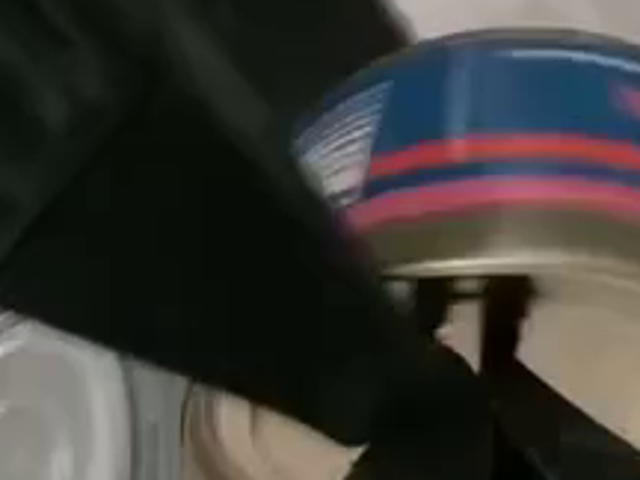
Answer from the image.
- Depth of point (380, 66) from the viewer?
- 13.0 centimeters
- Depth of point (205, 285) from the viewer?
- 8.3 centimeters
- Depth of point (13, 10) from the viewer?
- 7.7 centimeters
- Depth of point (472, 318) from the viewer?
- 10.4 centimeters
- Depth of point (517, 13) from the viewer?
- 21.0 centimeters
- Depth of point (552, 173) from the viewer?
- 10.2 centimeters
